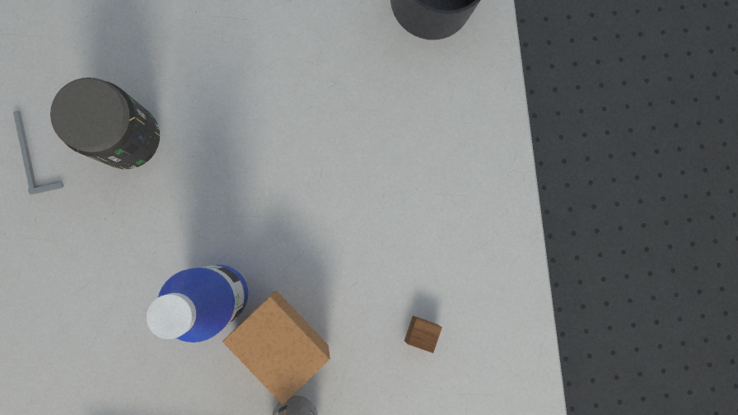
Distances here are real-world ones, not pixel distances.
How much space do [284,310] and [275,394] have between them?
2.91 inches

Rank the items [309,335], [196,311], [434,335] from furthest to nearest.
[434,335] > [309,335] > [196,311]

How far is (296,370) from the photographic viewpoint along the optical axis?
593mm

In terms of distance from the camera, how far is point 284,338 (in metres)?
0.594

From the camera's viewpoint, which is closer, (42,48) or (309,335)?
(309,335)

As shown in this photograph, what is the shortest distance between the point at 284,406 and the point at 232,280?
0.138 m

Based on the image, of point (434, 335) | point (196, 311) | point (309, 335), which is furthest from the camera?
point (434, 335)

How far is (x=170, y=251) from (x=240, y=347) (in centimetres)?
14.7

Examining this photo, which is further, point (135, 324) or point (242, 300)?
point (135, 324)

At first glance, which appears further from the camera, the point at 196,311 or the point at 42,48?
the point at 42,48

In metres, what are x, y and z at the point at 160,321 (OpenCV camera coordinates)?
(-0.141, 0.077, 0.449)

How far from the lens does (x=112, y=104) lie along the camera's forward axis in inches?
22.20

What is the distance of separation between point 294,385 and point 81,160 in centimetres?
31.8

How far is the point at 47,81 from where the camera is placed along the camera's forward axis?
0.679 meters

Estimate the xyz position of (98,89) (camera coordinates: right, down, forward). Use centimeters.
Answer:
(-22.9, -10.0, 56.4)

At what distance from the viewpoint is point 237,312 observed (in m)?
0.611

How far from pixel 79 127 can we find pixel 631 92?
120.8cm

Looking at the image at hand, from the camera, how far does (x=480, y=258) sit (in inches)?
27.68

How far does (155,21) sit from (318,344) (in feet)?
1.225

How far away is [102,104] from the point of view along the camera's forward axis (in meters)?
0.563

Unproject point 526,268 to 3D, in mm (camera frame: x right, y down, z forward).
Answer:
(168, 64, 706)

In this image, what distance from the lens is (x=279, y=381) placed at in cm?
59.1

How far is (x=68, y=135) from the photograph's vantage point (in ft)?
1.835
